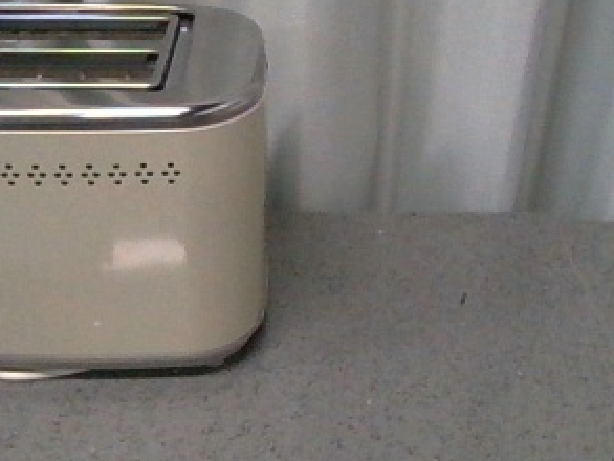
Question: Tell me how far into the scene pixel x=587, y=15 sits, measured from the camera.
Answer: 61.3 centimetres

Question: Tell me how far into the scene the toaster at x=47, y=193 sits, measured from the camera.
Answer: 40.9 centimetres

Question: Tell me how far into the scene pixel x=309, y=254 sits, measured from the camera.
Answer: 61.0 centimetres

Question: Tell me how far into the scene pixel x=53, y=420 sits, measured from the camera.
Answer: 46.5 centimetres

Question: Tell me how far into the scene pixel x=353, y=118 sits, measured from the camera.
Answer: 64.4 centimetres

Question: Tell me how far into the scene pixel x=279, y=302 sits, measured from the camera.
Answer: 56.0 centimetres

